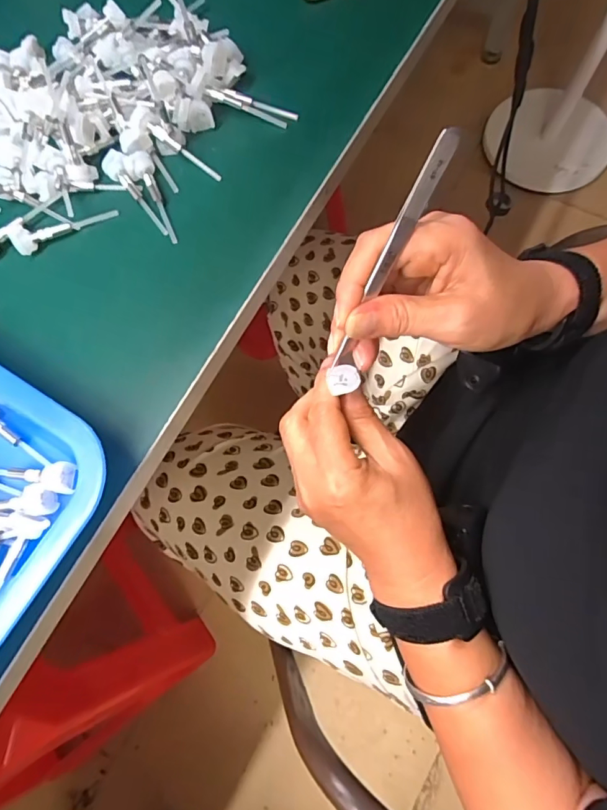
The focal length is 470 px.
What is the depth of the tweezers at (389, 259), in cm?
23.6
